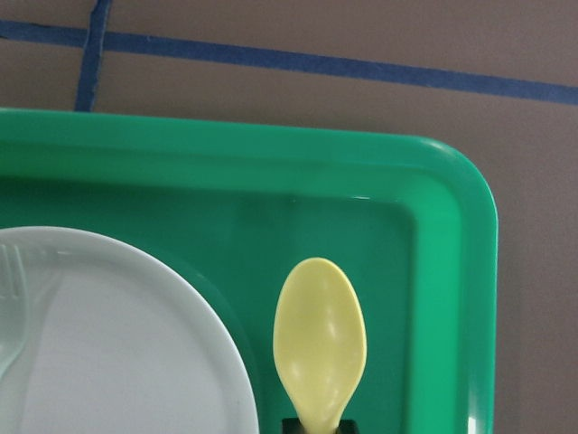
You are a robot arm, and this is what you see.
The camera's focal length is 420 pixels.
distance camera to the spot at x=461, y=93: 213 millimetres
line length the spot at x=299, y=202 to the spot at x=461, y=93: 101 millimetres
viewer distance to the spot at x=299, y=202: 203 millimetres
Euclidean the spot at x=517, y=291–the spot at x=99, y=267: 200 millimetres
the spot at x=379, y=60 camera range: 214 millimetres
line length the spot at x=145, y=206 to the spot at x=545, y=330: 204 millimetres
the spot at x=99, y=267 distance from viewpoint: 191 millimetres
